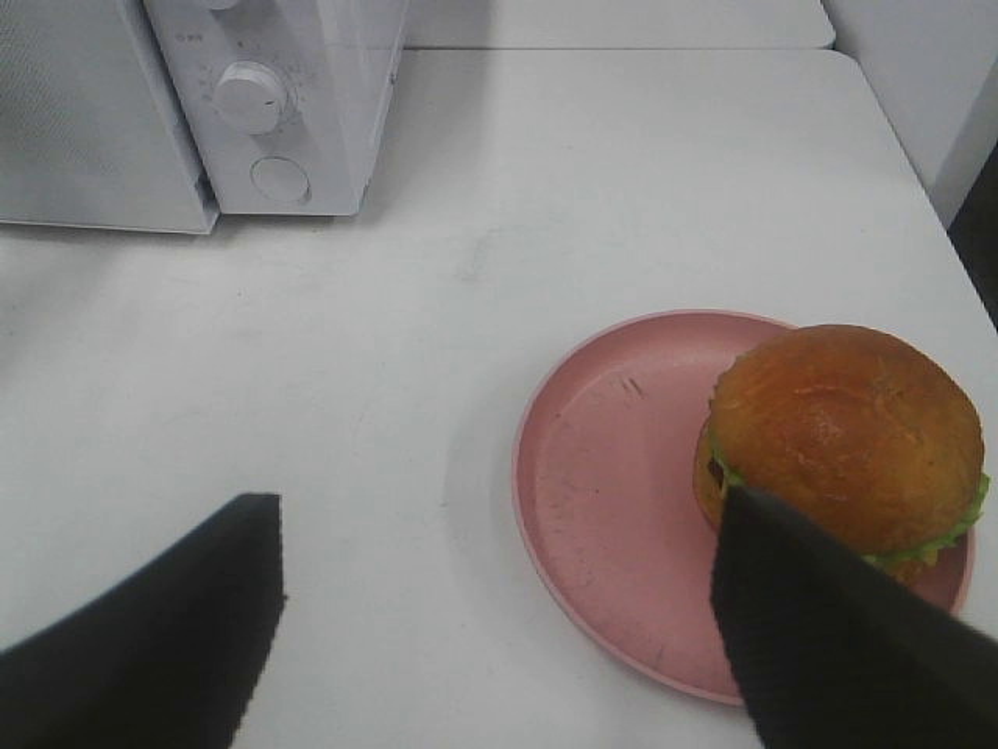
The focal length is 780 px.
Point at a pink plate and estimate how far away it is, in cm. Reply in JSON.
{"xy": [618, 537], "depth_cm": 37.7}
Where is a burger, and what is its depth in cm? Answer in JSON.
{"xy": [836, 420], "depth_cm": 28.8}
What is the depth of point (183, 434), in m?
0.43
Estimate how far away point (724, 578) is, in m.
0.12
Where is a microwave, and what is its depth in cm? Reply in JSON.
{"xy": [158, 116], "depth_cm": 46.7}
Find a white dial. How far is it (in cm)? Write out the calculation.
Location: (251, 92)
Edges: (235, 129), (266, 67)
Apparent span = sqrt((266 - 235)^2 + (129 - 67)^2) = 69 px
Actual span: about 4.0 cm
Distance from the camera = focal length * actual span / apparent span = 780 * 4.0 / 69 = 45.2 cm
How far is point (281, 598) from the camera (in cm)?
12.1
